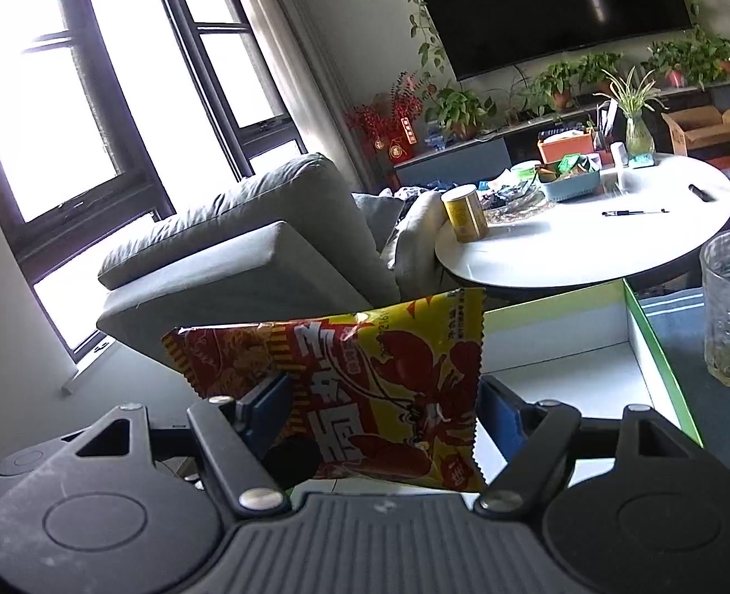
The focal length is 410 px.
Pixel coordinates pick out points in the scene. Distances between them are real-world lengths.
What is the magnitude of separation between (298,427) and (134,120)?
1.51 meters

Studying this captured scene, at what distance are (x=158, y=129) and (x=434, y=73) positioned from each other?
1.52 meters

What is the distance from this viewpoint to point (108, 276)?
2.354ft

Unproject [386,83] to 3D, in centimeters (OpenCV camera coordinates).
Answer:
(11.6, -125.0, 219.3)

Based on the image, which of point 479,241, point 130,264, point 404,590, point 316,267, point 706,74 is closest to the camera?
point 404,590

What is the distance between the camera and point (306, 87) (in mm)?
2023

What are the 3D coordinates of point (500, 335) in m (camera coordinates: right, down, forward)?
(0.116, 0.034, 0.340)

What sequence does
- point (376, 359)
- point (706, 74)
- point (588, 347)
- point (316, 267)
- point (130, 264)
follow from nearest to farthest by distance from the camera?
point (376, 359) → point (588, 347) → point (316, 267) → point (130, 264) → point (706, 74)

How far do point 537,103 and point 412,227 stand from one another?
1.59 m

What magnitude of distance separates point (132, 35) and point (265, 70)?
87.0 cm

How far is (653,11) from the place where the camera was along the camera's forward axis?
1.44 m

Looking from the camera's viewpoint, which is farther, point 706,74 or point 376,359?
point 706,74

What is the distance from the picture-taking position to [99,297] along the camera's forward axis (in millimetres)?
1096

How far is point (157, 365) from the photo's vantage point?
114.4 centimetres

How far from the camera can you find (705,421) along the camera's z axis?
201 mm

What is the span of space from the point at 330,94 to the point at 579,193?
1752mm

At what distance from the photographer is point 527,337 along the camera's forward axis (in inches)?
13.10

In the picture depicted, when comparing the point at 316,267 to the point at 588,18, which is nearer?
the point at 316,267

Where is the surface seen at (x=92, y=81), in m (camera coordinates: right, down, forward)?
(-0.979, -0.747, 1.074)

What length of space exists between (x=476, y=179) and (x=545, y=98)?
599 mm

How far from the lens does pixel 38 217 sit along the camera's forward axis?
2.944 ft

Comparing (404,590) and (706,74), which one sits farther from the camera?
(706,74)

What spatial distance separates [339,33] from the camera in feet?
6.88
